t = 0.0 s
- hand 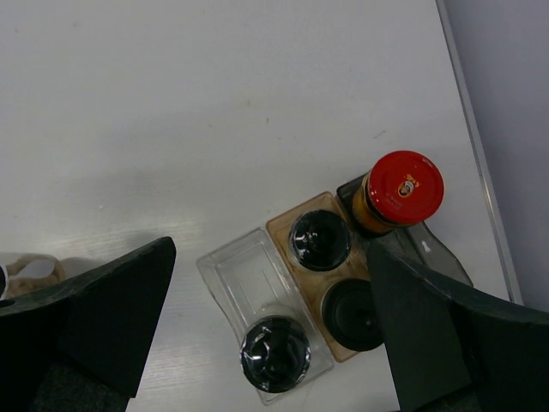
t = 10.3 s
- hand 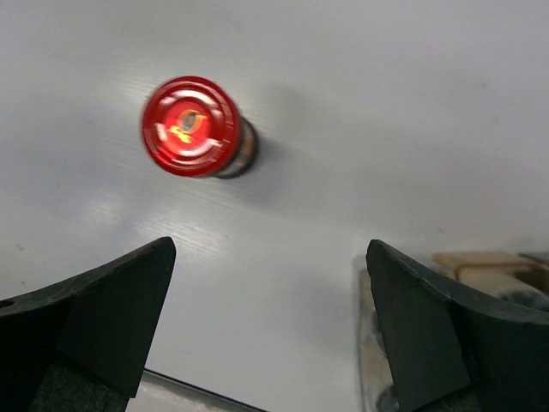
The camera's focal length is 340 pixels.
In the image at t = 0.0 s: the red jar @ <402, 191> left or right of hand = right
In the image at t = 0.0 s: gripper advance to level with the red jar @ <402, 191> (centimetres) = 11.3
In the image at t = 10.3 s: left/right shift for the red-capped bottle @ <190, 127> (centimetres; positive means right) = -5.3
